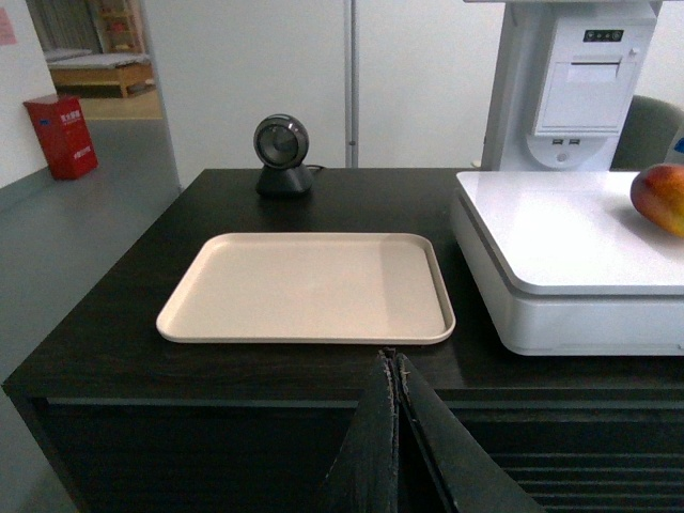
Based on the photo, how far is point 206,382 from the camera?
1.255ft

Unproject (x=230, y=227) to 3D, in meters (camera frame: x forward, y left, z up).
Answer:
(0.644, 0.180, 0.059)

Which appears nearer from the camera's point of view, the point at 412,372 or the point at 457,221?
the point at 412,372

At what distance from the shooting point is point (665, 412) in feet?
1.243

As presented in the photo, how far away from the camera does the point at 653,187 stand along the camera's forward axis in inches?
16.43

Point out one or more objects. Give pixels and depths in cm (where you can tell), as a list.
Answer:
- dark red mango (661, 197): 40.9 cm
- black checkout counter (118, 331): 43.8 cm
- scale (546, 242)
- beige tray (309, 286): 50.2 cm
- round black scanner (282, 154): 71.4 cm

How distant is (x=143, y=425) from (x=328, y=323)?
196mm

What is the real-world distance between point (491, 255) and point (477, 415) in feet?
0.497

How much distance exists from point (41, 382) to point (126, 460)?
0.357 feet

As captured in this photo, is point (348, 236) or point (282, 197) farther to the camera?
point (282, 197)

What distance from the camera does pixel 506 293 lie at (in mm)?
378

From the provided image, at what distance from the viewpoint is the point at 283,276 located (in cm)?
52.4

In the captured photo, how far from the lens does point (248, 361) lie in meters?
0.402

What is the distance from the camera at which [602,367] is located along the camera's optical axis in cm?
38.6

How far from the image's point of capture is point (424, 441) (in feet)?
0.236

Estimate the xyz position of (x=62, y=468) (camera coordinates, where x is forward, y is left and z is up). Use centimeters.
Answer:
(42.7, 28.7, -20.2)

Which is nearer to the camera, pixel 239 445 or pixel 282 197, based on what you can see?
pixel 239 445

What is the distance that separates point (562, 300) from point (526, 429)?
0.121m
